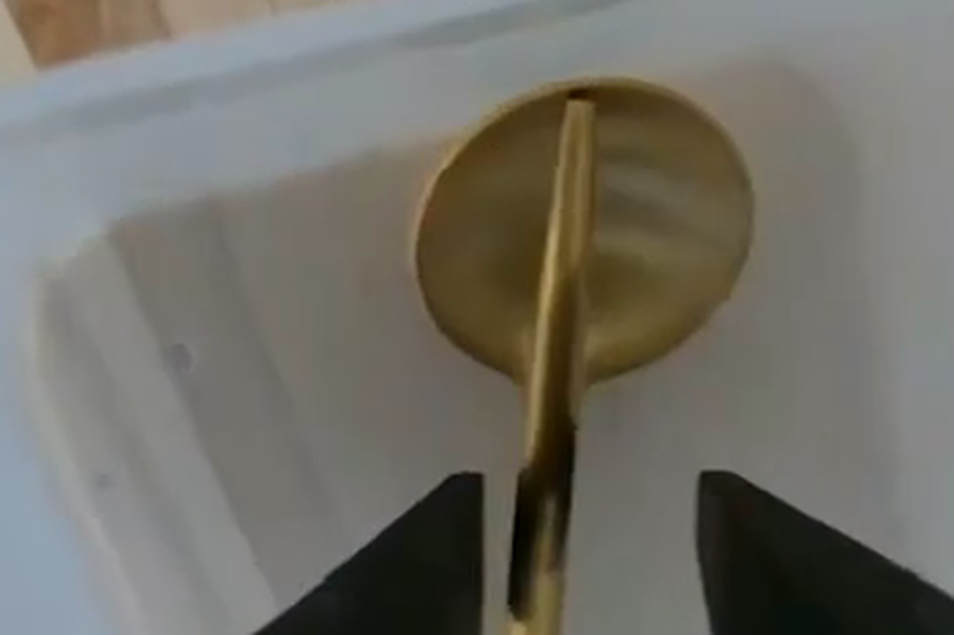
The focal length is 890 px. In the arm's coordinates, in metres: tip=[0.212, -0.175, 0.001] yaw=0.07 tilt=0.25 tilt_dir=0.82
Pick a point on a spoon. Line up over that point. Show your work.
Spoon: at (576, 273)
Going straight down, the gripper lands at: (580, 490)
Offset right in the image ~ 0.000 m
Offset up in the image ~ 0.029 m
Image right, in the arm's axes = (cos(yaw), sin(yaw)) = (cos(0.07), sin(0.07)) = (0.998, 0.070)
Image up, in the arm's axes = (-sin(yaw), cos(yaw)) = (-0.070, 0.998)
Move = offset right * image right + offset up * image up = 0.000 * (0.998, 0.070) + 0.029 * (-0.070, 0.998) = (-0.002, 0.029) m
Goal = tip + move = (0.212, -0.175) + (-0.002, 0.029) = (0.210, -0.146) m
Length of the move = sqrt((-0.002)**2 + 0.029**2) = 0.029 m
Already lined up (within 0.02 m)? 0.029 >= 0.02, so no
